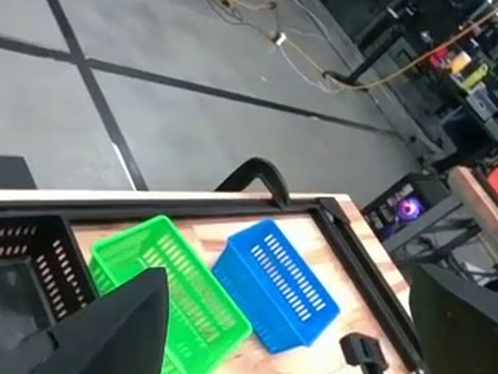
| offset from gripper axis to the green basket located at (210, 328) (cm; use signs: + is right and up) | (-4.6, -24.3) |
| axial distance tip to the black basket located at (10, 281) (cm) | 27.7 |
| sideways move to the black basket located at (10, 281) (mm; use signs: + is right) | -209 |
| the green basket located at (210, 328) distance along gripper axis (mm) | 346 |
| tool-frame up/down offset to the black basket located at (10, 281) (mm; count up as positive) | -152 |
